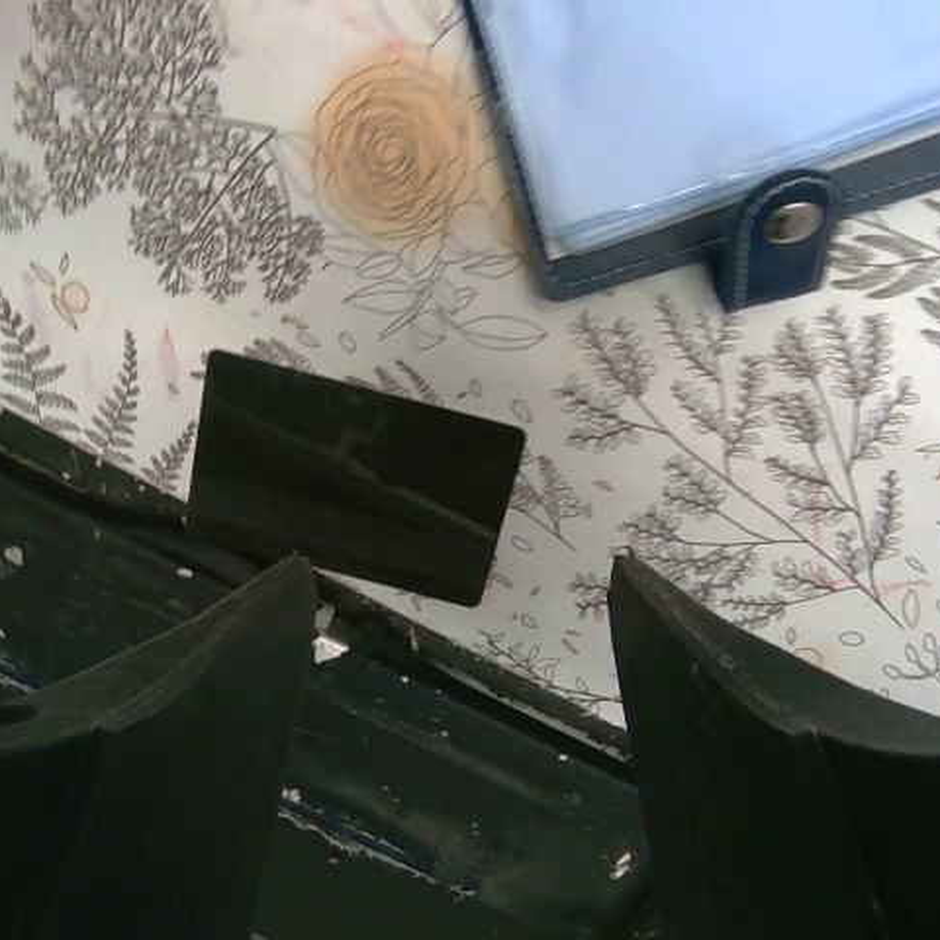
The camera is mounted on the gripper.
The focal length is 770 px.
<question>Scanning the picture left to right like English text, which would you reach first, the wallet at (676, 132) or the dark card at (376, 484)? Format: JSON</question>
<answer>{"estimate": "the dark card"}</answer>
<question>Someone meant to say 'the right one' of the dark card at (376, 484) and the wallet at (676, 132), as the camera sees them, but said 'the left one' by mistake. Which did they intend, the dark card at (376, 484) or the wallet at (676, 132)? Format: JSON</question>
<answer>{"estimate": "the wallet"}</answer>
